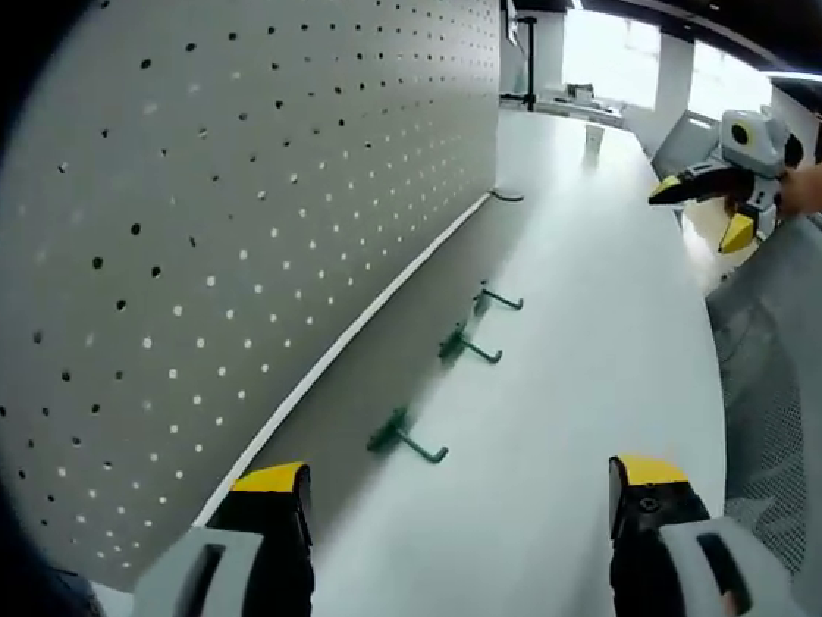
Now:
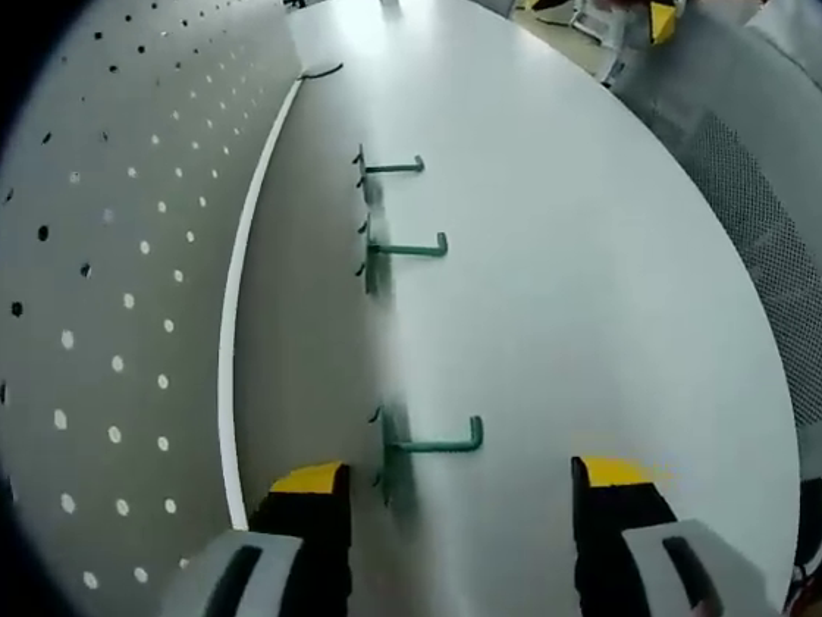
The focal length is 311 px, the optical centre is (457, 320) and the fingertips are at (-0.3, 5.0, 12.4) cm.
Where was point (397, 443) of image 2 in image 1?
[399, 430]
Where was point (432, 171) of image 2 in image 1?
[525, 312]
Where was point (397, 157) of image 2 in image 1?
[508, 293]
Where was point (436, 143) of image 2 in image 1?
[547, 293]
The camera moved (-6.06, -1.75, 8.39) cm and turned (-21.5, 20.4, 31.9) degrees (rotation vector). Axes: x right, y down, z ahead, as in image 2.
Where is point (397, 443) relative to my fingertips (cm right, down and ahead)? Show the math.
In image 1: (399, 430)
Lens distortion: small
Corrected for the turn = (399, 430) rotated by (21.5, -20.4, -31.9) degrees = (326, 364)
Parallax in y = 364 - 443 = -79 px
Pixels from centre = 364 - 320 = 44 px
Depth = (focal length * move down - pixels from centre * move ahead) / parallax = (311 * (-1.75) - 44 * 8.39) / (-79) = (-544.25 - 369.16) / (-79) = -913.41 / (-79) = 11.6 cm
Right of the camera ~ -2.4 cm
Down from the camera ~ 4.9 cm
From the fingertips = (right, down, depth) - fingertips = (-2.4, 4.9, 11.6) - (-0.3, 5.0, 12.4) = (-2.1, -0.1, -0.8) cm
Is that point where the fingertips would close? maybe
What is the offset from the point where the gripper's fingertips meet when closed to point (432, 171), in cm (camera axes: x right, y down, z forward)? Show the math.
In image 1: (525, 312)
Lens distortion: small
Corrected for the turn = (525, 312) rotated by (21.5, -20.4, -31.9) degrees = (368, 187)
Parallax in x = 368 - 432 = -64 px
Pixels from centre = 368 - 457 = -89 px
Depth = (focal length * move right - pixels from centre * move ahead) / parallax = (311 * (-6.06) - (-89) * 8.39) / (-64) = (-1884.66 - (-746.71)) / (-64) = -1137.95 / (-64) = 17.8 cm
Right of the camera ~ -1.6 cm
Down from the camera ~ -9.4 cm
From the fingertips = (right, down, depth) - fingertips = (-1.6, -9.4, 17.8) - (-0.3, 5.0, 12.4) = (-1.3, -14.4, 5.4) cm
Is that point where the fingertips would close? no
